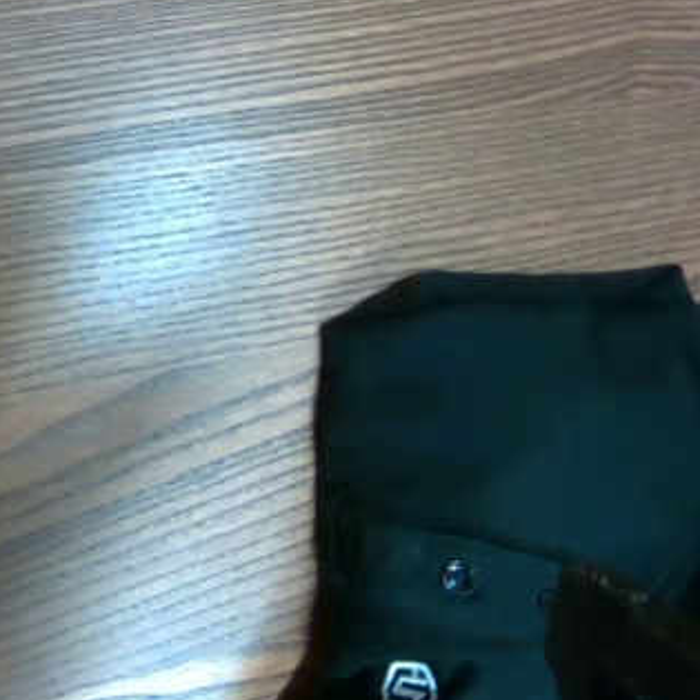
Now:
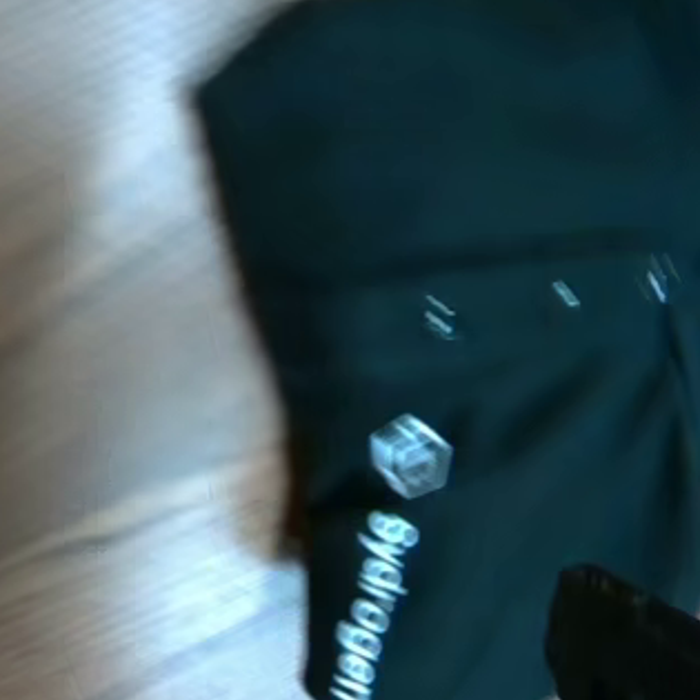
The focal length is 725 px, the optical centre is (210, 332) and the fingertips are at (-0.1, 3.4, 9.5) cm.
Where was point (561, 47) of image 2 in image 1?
[628, 367]
